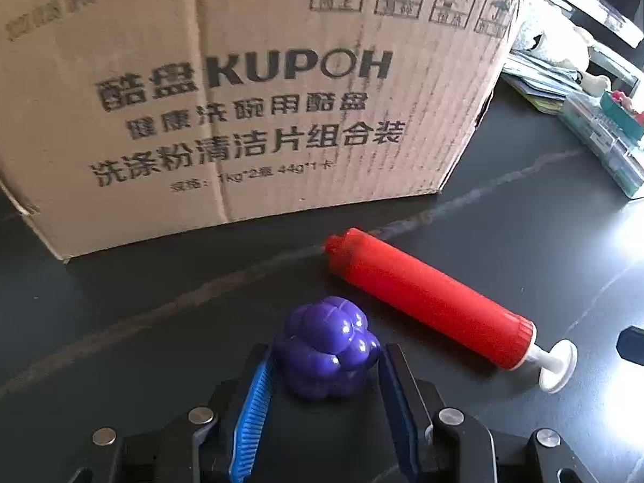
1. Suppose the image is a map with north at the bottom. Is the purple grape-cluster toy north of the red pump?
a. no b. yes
b.
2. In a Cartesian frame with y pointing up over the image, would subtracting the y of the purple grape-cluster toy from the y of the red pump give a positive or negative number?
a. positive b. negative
a.
